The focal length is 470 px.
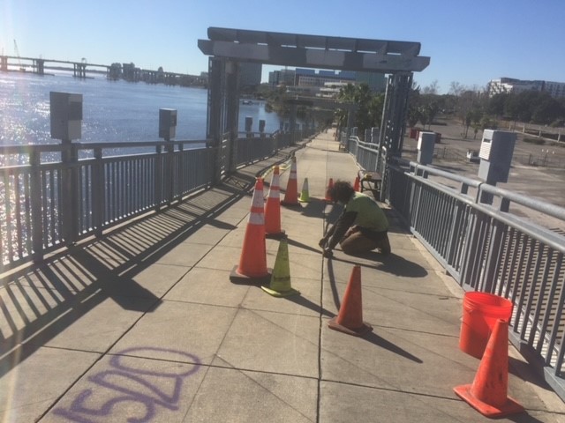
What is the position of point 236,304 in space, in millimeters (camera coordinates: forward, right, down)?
(4531, -445, 895)

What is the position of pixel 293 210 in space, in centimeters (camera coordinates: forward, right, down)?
(977, 23, -3)

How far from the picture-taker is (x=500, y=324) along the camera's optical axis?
3.14 m

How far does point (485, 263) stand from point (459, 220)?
3.67 ft

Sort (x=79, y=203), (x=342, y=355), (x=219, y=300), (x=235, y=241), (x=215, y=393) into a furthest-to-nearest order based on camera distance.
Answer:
(x=235, y=241)
(x=79, y=203)
(x=219, y=300)
(x=342, y=355)
(x=215, y=393)

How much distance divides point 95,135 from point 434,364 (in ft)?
111

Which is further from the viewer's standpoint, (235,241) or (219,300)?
(235,241)

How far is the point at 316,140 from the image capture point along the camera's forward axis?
54125 mm

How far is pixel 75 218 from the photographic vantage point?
5.79 meters

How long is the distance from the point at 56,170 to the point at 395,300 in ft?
13.3

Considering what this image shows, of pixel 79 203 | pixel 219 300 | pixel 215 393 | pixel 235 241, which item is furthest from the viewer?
pixel 235 241

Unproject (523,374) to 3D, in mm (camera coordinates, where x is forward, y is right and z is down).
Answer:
(3609, 1841, 1246)

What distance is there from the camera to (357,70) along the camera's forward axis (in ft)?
40.8

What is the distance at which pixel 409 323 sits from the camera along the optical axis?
4426 millimetres

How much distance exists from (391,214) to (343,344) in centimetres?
641

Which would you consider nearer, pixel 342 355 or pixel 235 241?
pixel 342 355

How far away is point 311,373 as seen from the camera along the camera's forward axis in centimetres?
339

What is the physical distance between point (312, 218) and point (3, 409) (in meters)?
6.80

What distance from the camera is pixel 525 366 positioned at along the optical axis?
372cm

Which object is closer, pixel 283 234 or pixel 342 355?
pixel 342 355

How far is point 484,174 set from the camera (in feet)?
16.9

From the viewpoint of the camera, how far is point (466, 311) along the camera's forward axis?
12.7 ft

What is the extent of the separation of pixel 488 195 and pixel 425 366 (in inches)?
88.4
